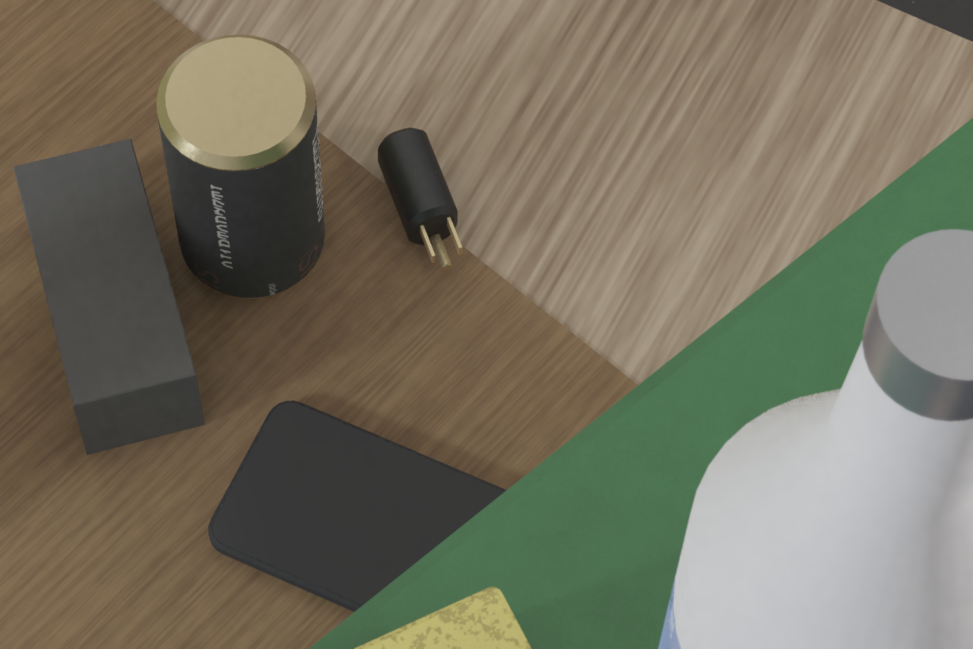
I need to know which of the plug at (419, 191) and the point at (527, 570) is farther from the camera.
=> the plug at (419, 191)
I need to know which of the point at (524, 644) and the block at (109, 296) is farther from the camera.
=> the block at (109, 296)
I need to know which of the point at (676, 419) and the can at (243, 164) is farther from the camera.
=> the can at (243, 164)
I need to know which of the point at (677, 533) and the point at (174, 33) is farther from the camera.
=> the point at (174, 33)
